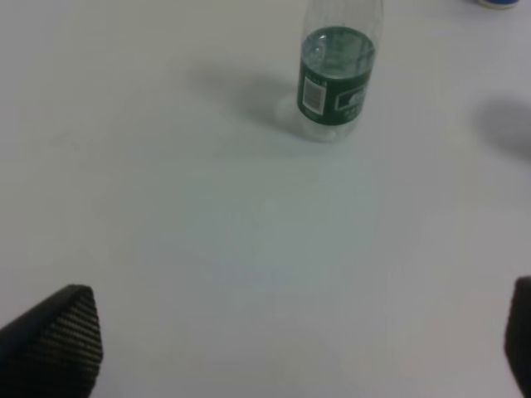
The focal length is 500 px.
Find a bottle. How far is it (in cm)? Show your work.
Pixel: (342, 32)
Endpoints: (300, 66), (370, 72)
Apparent size = √((370 − 300)² + (72 − 66)²) = 70 px
Physical size ≈ 4.8 cm
Distance from the camera = focal length × physical size ÷ apparent size = 500 × 4.8 ÷ 70 = 34.3 cm
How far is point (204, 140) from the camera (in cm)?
40.1
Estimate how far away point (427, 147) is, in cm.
40.3
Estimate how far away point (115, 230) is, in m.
0.351
